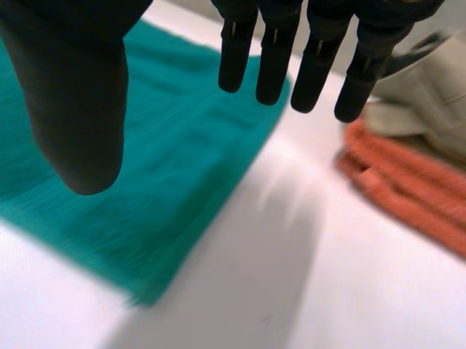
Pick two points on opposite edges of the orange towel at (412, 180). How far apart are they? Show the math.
Actual size ~ 5.5 cm
Edges: (393, 214), (427, 156)
Apparent size = sqrt((427 - 393)**2 + (214 - 156)**2) = 67 px
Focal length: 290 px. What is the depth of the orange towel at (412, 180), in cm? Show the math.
Distance = focal length * actual size / apparent size = 290 * 5.5 / 67 = 23.8 cm
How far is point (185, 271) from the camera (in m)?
0.159
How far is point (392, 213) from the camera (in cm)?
24.7
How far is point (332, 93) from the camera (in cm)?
49.0
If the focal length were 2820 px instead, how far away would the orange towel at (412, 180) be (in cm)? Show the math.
Distance = focal length * actual size / apparent size = 2820 * 5.5 / 67 = 231.5 cm
